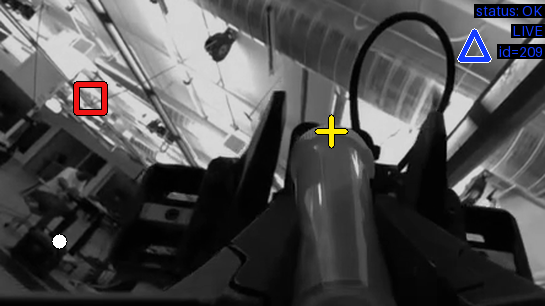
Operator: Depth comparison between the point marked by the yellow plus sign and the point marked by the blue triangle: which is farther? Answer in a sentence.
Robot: Seen from the camera, of the point marked by the yellow plus sign and the point marked by the blue triangle the further one is the point marked by the blue triangle.
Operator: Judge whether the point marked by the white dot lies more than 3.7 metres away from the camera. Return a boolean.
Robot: true
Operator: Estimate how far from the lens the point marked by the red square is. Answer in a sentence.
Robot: The photo places the point marked by the red square at a depth of 5.83 metres.
